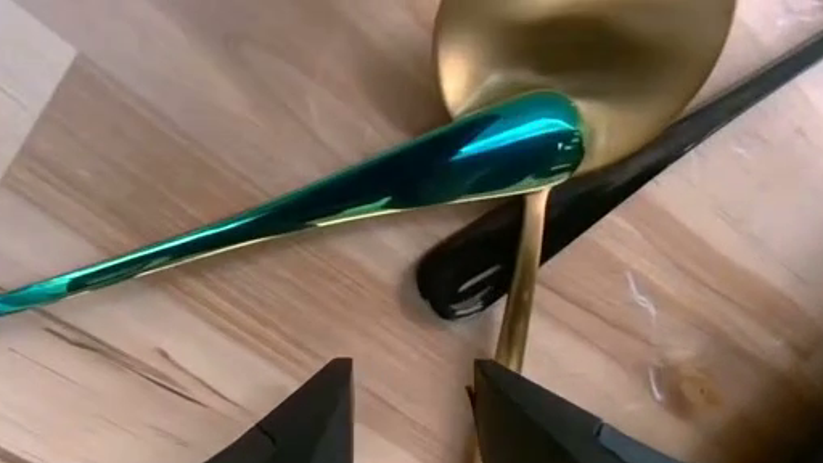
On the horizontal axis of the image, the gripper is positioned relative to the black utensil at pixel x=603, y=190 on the left.
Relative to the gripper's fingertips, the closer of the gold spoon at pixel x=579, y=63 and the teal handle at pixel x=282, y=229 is the teal handle.
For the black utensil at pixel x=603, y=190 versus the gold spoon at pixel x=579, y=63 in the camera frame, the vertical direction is down.
